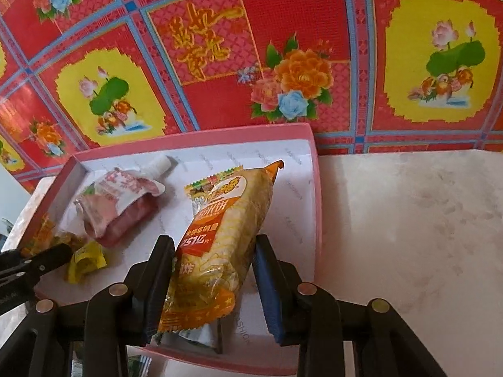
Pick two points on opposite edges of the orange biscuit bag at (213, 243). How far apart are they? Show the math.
True size ≈ 3.4 cm
Opposite edges: (184, 234), (252, 257)
Size in the image = √((252 − 184)² + (257 − 234)²) = 72 px
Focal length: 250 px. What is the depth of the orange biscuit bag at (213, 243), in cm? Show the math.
Depth = focal length × true size / size in the image = 250 × 3.4 / 72 = 11.8 cm
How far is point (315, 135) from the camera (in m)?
0.199
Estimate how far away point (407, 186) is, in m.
0.153
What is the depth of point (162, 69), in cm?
18.3
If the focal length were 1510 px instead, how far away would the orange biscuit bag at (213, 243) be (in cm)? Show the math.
Depth = focal length × true size / size in the image = 1510 × 3.4 / 72 = 71.3 cm
